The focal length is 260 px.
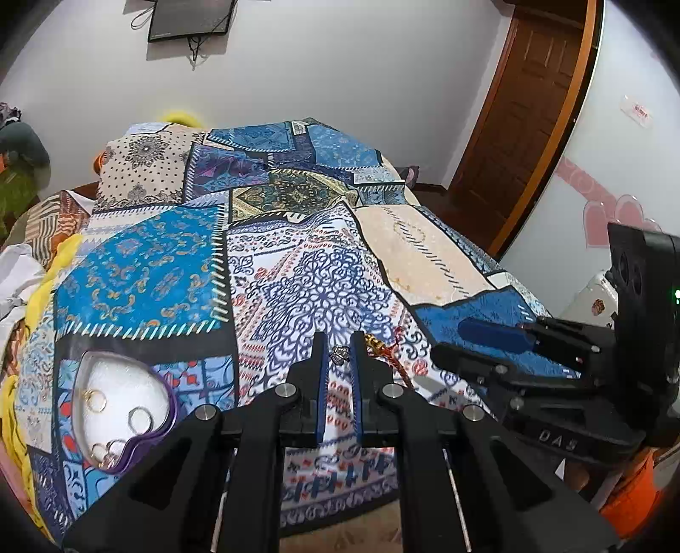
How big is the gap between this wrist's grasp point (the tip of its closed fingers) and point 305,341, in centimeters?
6.1

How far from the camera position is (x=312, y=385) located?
83 mm

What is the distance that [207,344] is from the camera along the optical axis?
204mm

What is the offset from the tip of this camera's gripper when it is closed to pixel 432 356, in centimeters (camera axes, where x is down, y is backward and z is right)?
(1.6, -2.0, 5.7)

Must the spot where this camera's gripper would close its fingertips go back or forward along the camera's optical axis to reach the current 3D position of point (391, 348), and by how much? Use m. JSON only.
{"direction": "forward", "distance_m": 0.068}

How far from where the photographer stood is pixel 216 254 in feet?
0.884

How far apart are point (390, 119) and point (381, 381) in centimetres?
181.3

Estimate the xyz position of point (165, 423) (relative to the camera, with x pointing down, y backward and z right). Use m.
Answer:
(0.098, -0.122, -0.116)

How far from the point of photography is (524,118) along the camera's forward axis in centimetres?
123.7

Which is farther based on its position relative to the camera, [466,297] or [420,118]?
[420,118]

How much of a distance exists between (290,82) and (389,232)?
1.264 m

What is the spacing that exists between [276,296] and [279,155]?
0.523 m

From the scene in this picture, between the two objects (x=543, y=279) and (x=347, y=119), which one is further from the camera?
(x=347, y=119)

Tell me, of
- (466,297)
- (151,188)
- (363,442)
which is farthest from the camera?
(151,188)

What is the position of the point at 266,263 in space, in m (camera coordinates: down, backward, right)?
(-0.012, -0.283, -0.083)

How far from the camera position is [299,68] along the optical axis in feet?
3.482

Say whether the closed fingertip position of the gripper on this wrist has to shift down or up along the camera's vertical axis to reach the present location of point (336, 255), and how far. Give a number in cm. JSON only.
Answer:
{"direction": "up", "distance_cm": 5.3}

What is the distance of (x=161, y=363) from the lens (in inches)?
7.02

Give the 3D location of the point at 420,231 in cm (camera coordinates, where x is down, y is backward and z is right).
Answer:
(-6.6, -39.1, 12.4)

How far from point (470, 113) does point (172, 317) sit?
234.2cm

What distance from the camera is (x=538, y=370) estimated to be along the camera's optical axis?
0.210m

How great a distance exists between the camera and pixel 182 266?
24.7 cm

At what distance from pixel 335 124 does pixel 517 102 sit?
1.351 meters

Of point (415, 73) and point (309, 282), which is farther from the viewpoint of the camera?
point (415, 73)

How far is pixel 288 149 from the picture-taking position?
0.664 m

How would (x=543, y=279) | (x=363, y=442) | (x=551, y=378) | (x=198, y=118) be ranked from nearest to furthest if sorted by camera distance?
(x=363, y=442)
(x=551, y=378)
(x=543, y=279)
(x=198, y=118)

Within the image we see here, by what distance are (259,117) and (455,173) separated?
5.424 ft
